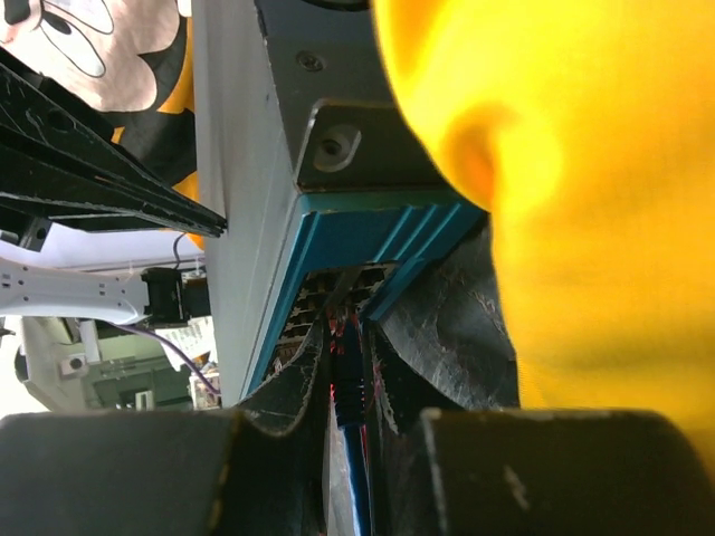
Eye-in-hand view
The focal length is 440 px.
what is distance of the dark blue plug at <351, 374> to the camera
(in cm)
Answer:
13 centimeters
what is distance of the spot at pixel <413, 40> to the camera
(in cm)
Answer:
7 centimeters
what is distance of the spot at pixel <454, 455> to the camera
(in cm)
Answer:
3 centimeters
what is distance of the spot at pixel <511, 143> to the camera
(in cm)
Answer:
6 centimeters
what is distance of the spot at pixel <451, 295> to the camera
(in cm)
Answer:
13 centimeters
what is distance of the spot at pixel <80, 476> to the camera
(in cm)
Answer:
3 centimeters
